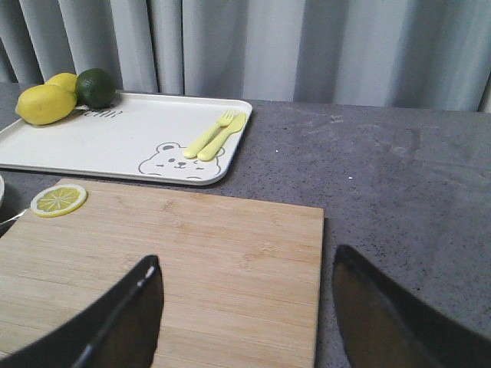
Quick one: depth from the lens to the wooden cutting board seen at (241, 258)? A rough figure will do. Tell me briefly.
358 mm or so.

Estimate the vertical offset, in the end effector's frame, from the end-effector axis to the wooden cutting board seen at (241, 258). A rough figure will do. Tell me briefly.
Move the gripper 129 mm down.

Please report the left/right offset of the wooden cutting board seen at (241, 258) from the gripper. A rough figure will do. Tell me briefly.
Best guess: 6 mm to the left.

